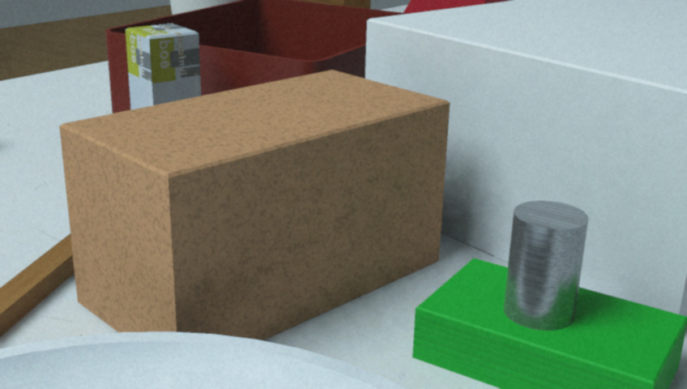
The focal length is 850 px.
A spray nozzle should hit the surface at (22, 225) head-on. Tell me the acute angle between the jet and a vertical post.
Approx. 0 degrees
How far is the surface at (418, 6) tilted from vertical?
Approx. 0 degrees
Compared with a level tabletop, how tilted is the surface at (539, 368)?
Approx. 90 degrees
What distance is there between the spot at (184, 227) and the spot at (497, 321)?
Approx. 8.5 centimetres
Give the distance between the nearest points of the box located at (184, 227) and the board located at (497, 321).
Approx. 2.5 centimetres
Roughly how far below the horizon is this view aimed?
Approx. 22 degrees
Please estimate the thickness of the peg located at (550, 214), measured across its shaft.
Approx. 1.9 centimetres
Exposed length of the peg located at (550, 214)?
Approx. 2.9 centimetres
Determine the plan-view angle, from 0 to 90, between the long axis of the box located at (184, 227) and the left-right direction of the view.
Approx. 44 degrees
